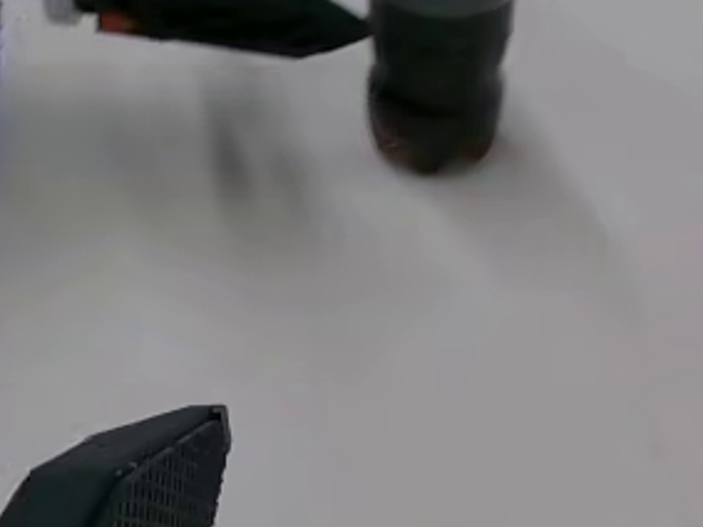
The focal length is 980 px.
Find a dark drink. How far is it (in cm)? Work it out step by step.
Location: (443, 1)
Edge pixels: (376, 62), (503, 62)
Size in the image = 503 − 376 = 127 px
Actual size ≈ 5.2 cm
Depth = focal length × actual size / size in the image = 980 × 5.2 / 127 = 40.1 cm
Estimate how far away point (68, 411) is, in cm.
32.8
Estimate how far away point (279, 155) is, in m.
0.42
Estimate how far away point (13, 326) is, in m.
0.35
